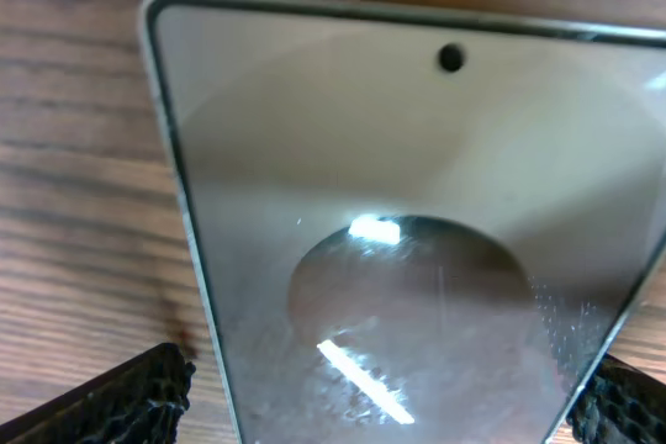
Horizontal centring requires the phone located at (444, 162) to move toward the left.
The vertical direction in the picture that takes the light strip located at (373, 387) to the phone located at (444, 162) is up.
